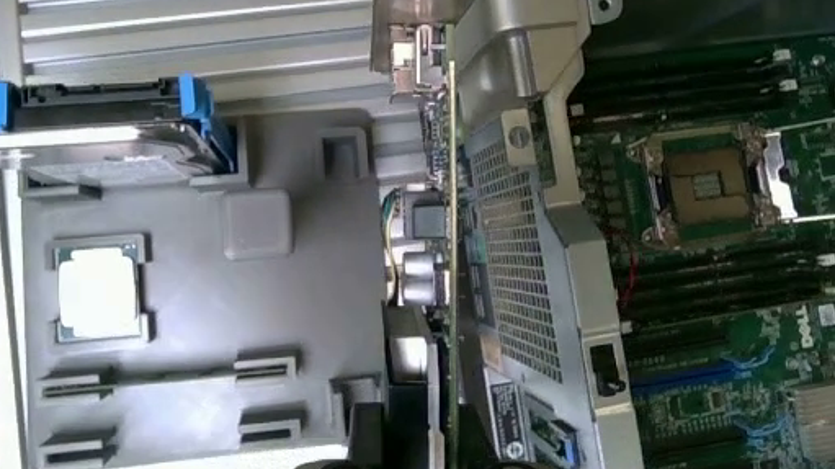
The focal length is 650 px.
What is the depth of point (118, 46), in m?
0.413
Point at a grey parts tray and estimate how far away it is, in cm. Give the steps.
Position in the image: (213, 329)
Edges: (26, 309), (383, 270)
Apparent size = sqrt((383 - 26)^2 + (309 - 270)^2) = 359 px
Actual size ≈ 21.7 cm
Depth = focal length * actual size / apparent size = 650 * 21.7 / 359 = 39.3 cm
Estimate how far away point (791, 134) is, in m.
0.429
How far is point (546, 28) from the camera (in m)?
0.260
